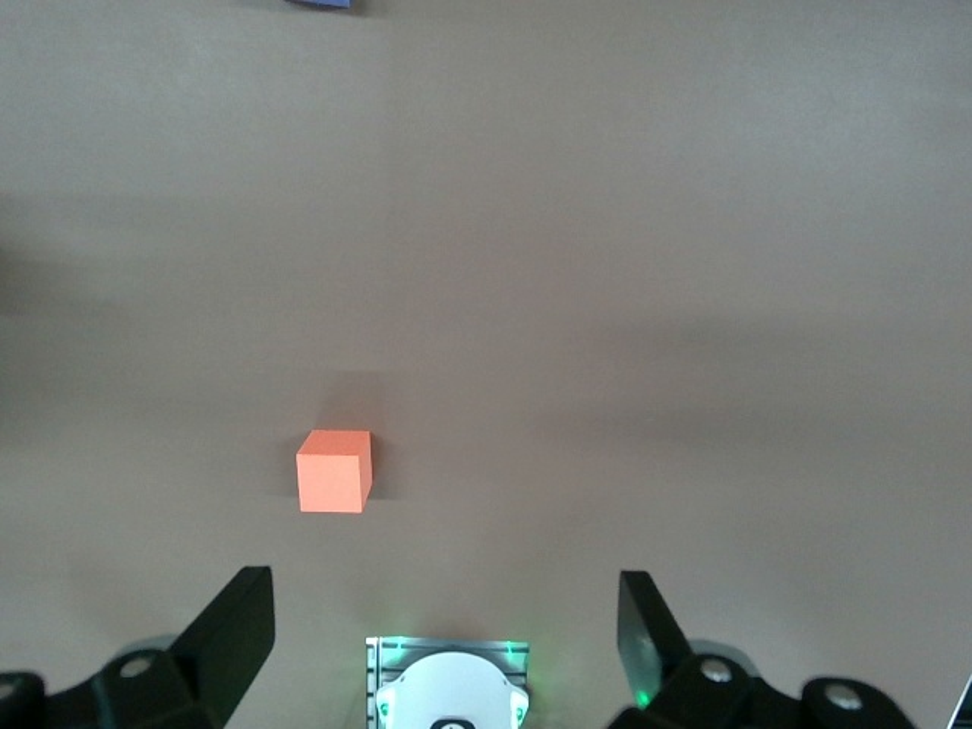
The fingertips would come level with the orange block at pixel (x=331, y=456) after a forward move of 0.394 m.
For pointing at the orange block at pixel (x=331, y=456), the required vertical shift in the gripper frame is down.
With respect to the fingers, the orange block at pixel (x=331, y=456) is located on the left.
